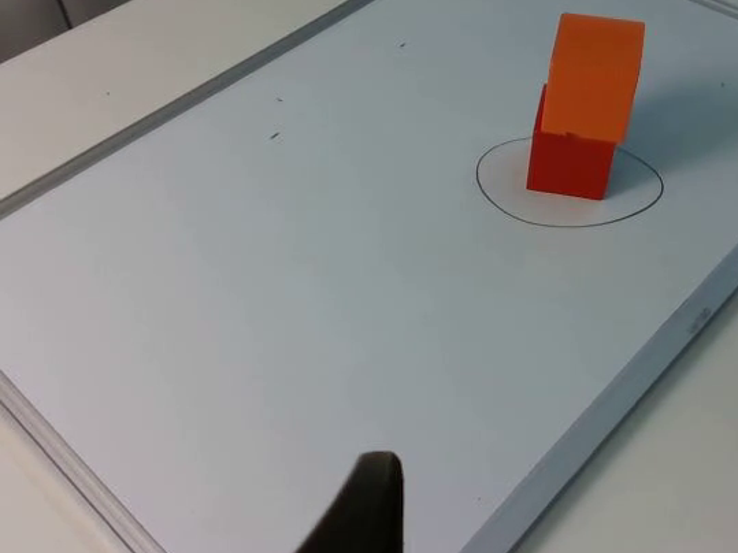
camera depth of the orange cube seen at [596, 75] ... 467 mm
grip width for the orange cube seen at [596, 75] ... 51 mm
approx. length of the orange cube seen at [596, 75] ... 109 mm
